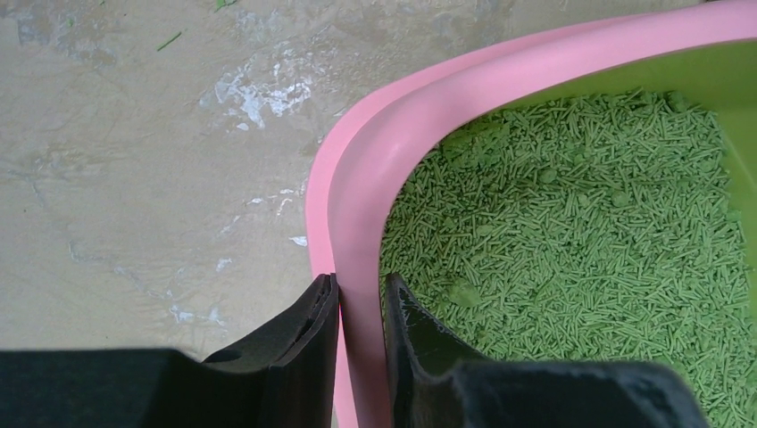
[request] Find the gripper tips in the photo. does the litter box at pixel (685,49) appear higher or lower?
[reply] higher
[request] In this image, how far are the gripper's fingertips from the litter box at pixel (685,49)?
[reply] 132 mm
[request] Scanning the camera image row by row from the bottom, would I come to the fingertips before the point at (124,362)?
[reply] no
